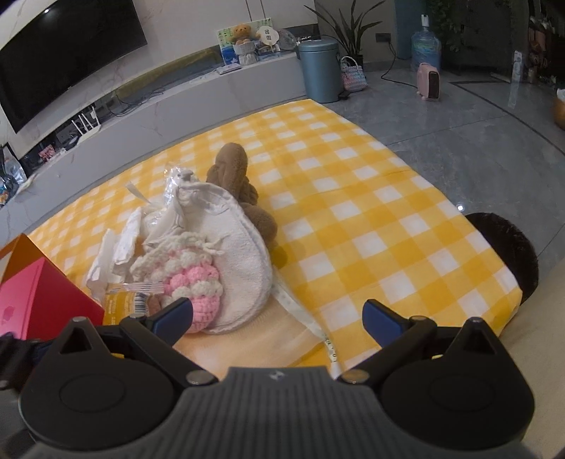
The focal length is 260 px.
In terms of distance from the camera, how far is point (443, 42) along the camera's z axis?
1.499 meters

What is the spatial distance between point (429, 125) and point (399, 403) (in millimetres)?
1461

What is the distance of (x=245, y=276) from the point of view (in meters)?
0.237

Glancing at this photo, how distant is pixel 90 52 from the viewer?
1.001 m

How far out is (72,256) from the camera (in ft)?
1.210

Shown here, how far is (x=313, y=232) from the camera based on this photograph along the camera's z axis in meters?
0.297

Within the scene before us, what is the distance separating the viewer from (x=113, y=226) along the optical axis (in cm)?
38.6

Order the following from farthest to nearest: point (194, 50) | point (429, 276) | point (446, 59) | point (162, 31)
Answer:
point (446, 59)
point (194, 50)
point (162, 31)
point (429, 276)

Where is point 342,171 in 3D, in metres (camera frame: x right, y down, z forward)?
(0.089, -0.093, 0.355)

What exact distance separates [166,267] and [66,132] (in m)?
1.969

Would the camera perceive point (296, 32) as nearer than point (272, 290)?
No

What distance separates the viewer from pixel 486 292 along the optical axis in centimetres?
20.4

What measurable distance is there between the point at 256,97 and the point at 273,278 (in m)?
1.584

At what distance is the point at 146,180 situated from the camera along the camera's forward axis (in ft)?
1.507

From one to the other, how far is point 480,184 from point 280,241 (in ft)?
3.191

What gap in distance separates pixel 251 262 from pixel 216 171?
4.44 inches

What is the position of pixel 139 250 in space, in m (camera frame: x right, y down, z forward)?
(-0.157, 0.014, 0.267)

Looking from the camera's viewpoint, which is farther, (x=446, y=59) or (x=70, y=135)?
(x=446, y=59)

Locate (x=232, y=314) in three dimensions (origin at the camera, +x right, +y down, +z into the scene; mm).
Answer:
(-43, 71, 236)

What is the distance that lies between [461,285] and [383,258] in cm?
8.9

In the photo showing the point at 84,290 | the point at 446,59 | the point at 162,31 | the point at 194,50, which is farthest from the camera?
the point at 446,59

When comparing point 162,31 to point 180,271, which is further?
point 162,31

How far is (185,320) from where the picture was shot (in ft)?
0.397
